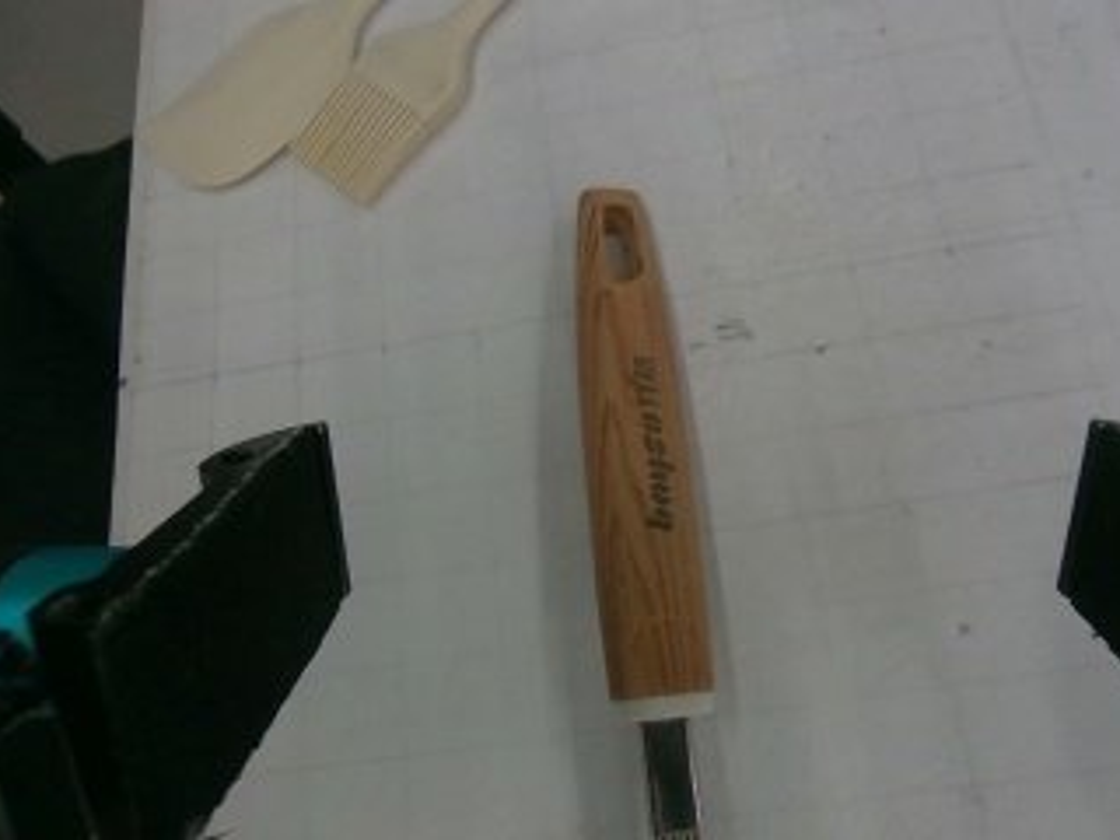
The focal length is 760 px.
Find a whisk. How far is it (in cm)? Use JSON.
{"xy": [642, 474], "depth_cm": 15.7}
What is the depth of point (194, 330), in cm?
20.4
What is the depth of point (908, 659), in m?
0.161
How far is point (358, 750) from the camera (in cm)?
16.9
